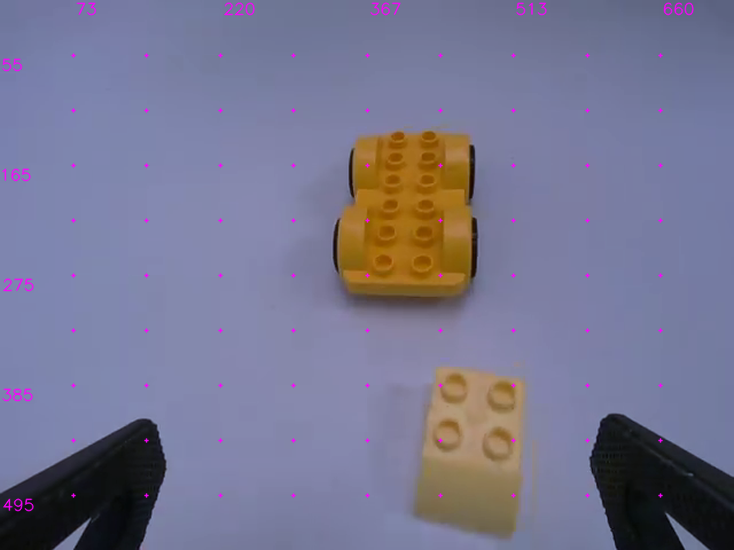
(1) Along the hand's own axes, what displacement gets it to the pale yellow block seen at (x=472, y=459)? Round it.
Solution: About 3 centimeters right, 4 centimeters down and 3 centimeters forward.
